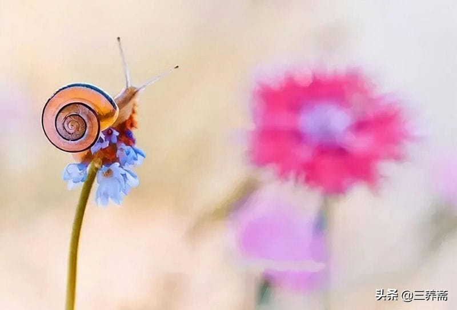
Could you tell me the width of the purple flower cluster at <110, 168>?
About 0.8 in.
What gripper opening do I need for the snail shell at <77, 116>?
About 0.7 in.
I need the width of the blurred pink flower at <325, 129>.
About 1.5 in.
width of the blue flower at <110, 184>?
About 0.3 in.
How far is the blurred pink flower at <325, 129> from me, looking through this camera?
About 6.9 in.
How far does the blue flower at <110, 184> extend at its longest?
About 0.4 in.
